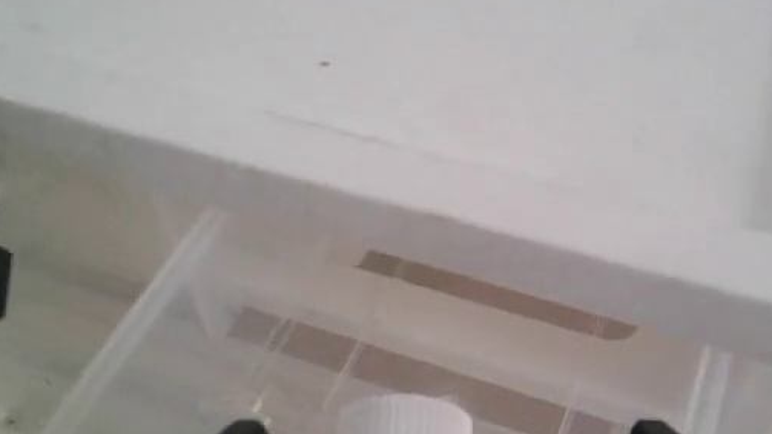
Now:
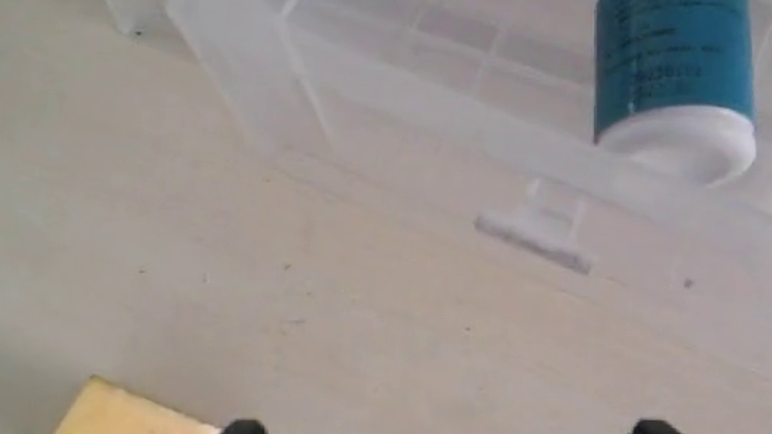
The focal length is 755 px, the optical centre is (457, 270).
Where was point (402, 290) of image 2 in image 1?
out of view
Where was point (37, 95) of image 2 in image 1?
out of view
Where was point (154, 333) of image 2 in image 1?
out of view
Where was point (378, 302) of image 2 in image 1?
out of view
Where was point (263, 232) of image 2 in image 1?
out of view
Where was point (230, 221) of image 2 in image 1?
out of view
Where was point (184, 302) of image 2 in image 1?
out of view
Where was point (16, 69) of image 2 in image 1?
out of view
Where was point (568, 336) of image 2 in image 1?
out of view
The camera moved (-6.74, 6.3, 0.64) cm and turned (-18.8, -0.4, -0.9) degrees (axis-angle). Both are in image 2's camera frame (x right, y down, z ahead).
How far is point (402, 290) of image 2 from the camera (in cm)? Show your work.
Match in image 1: out of view, so can't triangulate
Depth by eye ≈ 35.0 cm
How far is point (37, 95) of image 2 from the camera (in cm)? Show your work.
Match in image 1: out of view, so can't triangulate
Depth by eye ≈ 39.9 cm
